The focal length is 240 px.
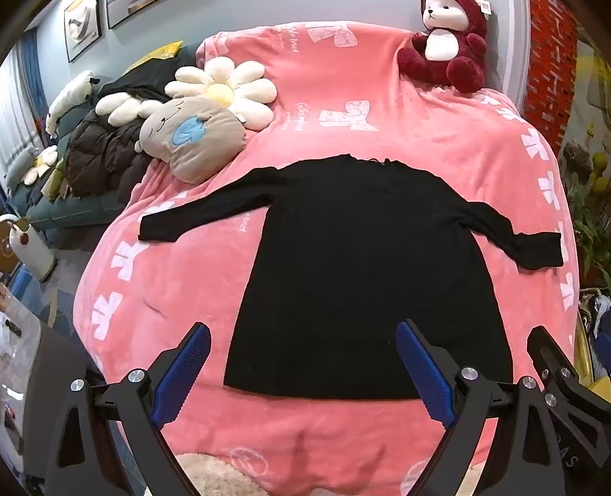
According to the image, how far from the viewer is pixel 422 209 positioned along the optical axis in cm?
42.9

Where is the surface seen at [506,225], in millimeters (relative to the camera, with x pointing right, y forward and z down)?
(489, 439, -60)

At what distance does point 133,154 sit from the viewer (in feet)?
2.235

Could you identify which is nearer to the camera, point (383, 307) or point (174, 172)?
point (383, 307)

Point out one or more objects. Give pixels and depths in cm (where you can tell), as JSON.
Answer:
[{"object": "grey plush pillow", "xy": [189, 136], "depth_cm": 63.6}, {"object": "red plush toy", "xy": [448, 46]}, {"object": "pink blanket", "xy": [154, 293], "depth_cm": 38.9}, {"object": "flower cushion", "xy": [224, 93], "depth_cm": 89.1}]

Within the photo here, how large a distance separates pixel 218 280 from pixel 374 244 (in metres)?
0.259

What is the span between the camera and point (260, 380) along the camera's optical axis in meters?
0.260

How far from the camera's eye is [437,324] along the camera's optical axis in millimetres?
289

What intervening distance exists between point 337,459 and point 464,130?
0.905m

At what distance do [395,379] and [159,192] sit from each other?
86.4 cm

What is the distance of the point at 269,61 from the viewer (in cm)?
93.3

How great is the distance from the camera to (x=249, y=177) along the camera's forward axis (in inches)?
20.94

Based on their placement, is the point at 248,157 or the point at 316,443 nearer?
the point at 316,443

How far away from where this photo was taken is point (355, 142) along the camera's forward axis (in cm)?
69.2

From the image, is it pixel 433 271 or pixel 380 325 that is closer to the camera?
pixel 380 325

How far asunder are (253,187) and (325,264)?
26.5cm

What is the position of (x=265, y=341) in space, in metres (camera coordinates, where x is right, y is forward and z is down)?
(-0.050, 0.291, 0.118)

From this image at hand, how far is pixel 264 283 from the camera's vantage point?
0.344 m
